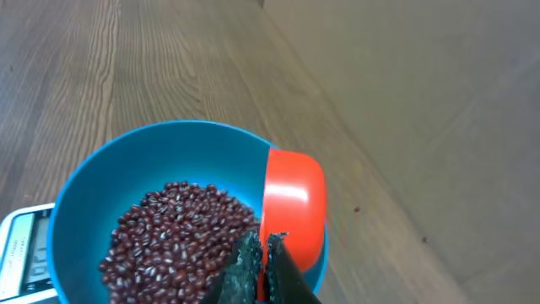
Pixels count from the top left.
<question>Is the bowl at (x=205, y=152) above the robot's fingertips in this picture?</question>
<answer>Yes.</answer>
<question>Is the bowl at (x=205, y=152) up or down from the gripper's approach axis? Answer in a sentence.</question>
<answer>For pointing at the bowl at (x=205, y=152), the required vertical shift in the tool frame is down.</answer>
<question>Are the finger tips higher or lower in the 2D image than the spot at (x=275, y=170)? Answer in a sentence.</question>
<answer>The finger tips are lower in the 2D image.</answer>
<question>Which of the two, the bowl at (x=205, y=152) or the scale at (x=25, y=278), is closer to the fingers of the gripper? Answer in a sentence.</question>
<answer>Of the bowl and the scale, the one closer to the gripper's fingertips is the bowl.</answer>
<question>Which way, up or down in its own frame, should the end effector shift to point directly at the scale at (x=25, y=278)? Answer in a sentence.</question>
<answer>In the gripper's own frame, the vertical direction toward the scale at (x=25, y=278) is down.</answer>
